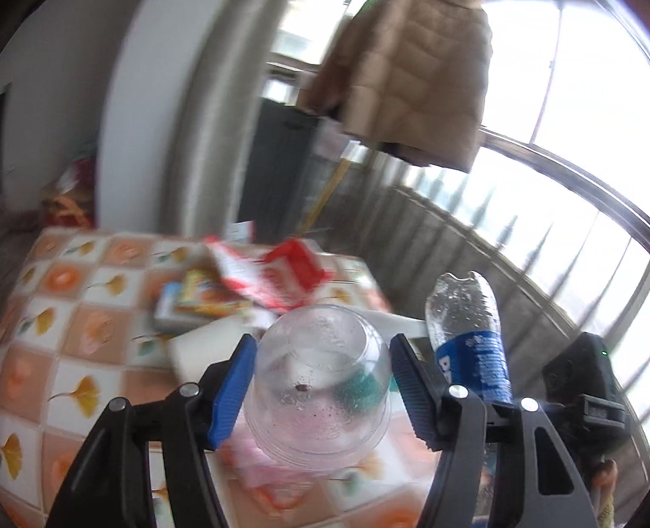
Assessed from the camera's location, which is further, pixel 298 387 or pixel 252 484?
pixel 252 484

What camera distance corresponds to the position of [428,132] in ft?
2.36

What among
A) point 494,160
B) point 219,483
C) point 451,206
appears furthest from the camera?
point 451,206

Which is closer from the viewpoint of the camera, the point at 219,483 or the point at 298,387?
the point at 298,387

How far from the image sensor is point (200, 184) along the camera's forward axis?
76.6 centimetres

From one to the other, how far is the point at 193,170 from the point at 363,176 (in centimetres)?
121.4

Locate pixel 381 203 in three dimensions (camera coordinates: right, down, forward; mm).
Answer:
(334, -360, 1498)

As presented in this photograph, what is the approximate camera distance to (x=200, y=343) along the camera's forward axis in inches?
8.71

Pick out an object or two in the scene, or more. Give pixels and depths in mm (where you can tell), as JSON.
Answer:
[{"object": "clear plastic cup", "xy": [319, 398]}, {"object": "tiled tablecloth", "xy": [65, 330]}, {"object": "grey curtain", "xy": [201, 139], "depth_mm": 664}, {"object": "white paper cup", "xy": [201, 347], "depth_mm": 219}, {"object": "dark cabinet", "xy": [276, 160], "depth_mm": 896}, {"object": "bottle", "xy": [467, 330]}]

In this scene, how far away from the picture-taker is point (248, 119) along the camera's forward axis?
0.74 metres

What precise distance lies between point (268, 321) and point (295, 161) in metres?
0.76

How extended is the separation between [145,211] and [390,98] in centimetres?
93.3

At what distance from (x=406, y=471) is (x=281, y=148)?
3.158ft

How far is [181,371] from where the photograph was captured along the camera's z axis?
0.20 meters

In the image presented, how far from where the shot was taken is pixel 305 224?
4.552ft

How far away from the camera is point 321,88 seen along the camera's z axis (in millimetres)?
815

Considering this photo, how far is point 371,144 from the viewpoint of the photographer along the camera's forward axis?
0.88 m

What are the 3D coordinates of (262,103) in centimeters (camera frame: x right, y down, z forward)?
(-20.9, -54.8, 75.0)
